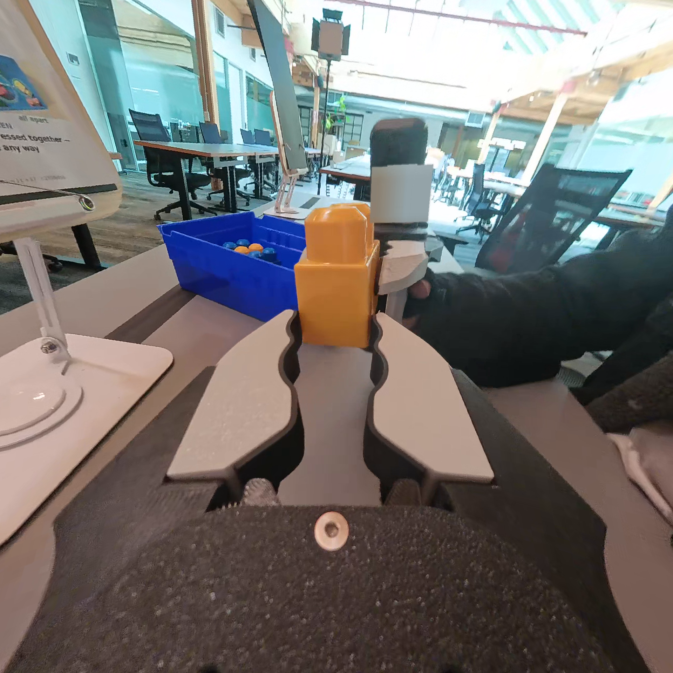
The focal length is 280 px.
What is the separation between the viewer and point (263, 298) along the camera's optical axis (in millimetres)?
398

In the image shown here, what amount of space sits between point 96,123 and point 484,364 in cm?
692.3

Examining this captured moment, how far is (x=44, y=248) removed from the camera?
7.371ft

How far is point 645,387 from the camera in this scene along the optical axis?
28.1cm

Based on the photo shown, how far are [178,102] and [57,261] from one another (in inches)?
180.78

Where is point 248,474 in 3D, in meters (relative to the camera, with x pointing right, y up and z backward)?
(-0.020, -0.031, -0.064)

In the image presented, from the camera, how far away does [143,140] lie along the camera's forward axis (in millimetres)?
2863

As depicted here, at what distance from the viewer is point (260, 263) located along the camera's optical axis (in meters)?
0.36

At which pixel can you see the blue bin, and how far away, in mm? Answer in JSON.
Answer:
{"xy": [233, 269], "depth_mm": 394}

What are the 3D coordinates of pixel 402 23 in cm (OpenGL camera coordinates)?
(114.2, 541.5, -488.2)

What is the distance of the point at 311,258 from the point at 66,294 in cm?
50.5

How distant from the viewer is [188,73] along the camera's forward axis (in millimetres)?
4763

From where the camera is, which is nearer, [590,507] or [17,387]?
[590,507]

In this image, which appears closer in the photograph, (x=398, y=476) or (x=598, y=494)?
(x=398, y=476)

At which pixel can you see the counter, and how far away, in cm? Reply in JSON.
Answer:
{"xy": [204, 327], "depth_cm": 40.1}

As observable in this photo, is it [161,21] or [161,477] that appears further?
[161,21]

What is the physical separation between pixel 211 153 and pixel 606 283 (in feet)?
10.60

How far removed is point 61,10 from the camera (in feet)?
12.73

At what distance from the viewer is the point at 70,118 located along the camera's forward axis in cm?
24.8
